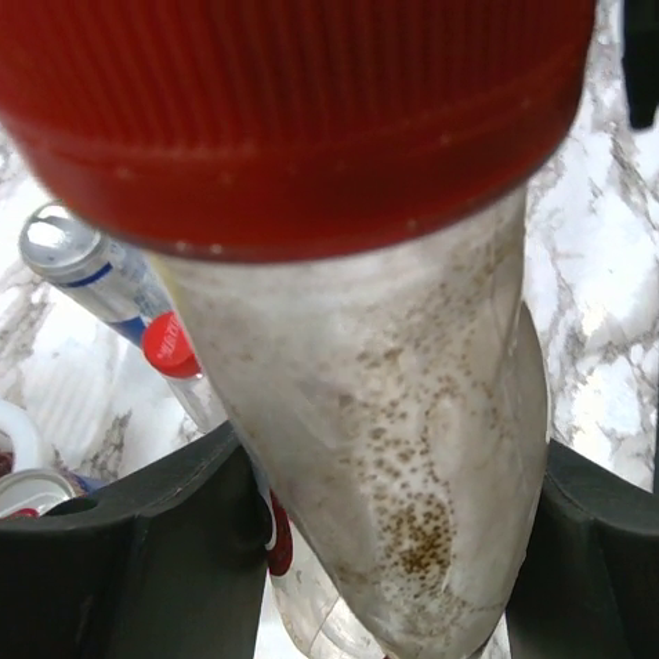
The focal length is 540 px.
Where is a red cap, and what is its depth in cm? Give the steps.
Position in the image: (170, 352)
Opposite edges: (154, 321), (180, 378)
Apparent span = √((180 − 154)² + (378 − 321)²) = 63 px
Physical span ≈ 2.9 cm
Depth = focal length × physical span ÷ apparent span = 540 × 2.9 ÷ 63 = 24.9 cm
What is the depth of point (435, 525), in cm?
7.6
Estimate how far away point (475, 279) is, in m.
0.062
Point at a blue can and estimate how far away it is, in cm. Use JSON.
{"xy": [102, 272], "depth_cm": 30.7}
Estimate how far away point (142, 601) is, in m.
0.069
